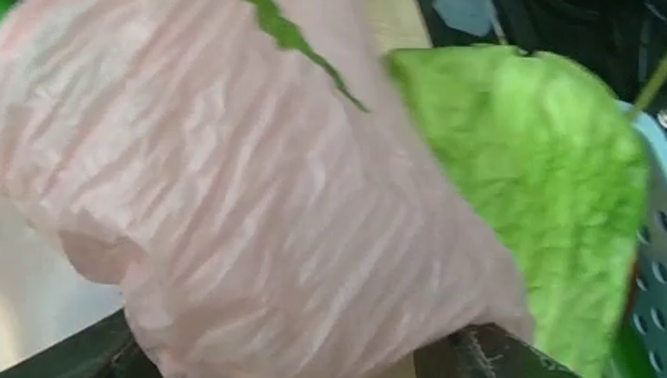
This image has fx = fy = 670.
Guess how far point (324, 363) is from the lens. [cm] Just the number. 9.3
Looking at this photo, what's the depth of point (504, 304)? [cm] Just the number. 11.0
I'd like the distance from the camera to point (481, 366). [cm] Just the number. 9.0
